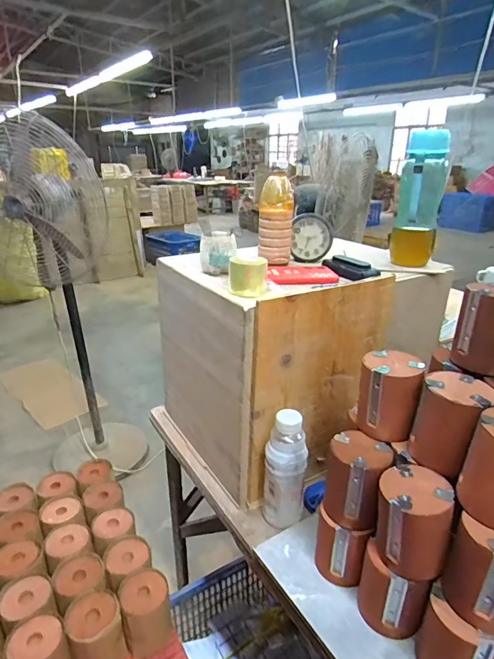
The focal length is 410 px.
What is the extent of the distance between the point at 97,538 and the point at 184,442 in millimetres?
246

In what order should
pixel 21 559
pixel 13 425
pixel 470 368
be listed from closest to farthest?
pixel 470 368
pixel 21 559
pixel 13 425

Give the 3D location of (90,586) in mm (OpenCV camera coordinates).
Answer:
(-276, 454, 726)

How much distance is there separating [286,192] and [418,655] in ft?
2.220

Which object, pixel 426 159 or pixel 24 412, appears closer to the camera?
pixel 426 159

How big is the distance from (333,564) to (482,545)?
9.06 inches

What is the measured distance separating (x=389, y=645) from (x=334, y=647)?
2.61 inches

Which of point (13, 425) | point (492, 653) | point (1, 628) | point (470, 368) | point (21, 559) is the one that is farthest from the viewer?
point (13, 425)

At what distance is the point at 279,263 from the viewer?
0.756 metres

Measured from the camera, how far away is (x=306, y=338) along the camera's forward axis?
24.68 inches

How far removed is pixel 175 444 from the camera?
34.15 inches

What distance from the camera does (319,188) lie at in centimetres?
150.7

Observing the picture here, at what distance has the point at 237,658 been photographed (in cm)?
100.4

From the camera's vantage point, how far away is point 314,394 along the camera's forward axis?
689 mm

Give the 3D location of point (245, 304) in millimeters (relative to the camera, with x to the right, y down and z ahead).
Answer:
(-2, -35, 572)

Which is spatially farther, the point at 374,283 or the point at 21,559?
the point at 21,559

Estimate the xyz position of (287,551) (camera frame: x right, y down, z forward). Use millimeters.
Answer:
(60, 335, 619)

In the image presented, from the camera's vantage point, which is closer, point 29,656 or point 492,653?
point 492,653

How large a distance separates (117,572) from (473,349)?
2.329 ft

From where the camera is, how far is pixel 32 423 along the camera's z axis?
2.088 m

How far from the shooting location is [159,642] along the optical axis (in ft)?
2.279

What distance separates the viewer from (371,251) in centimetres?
86.0

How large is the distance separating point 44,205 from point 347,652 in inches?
52.26
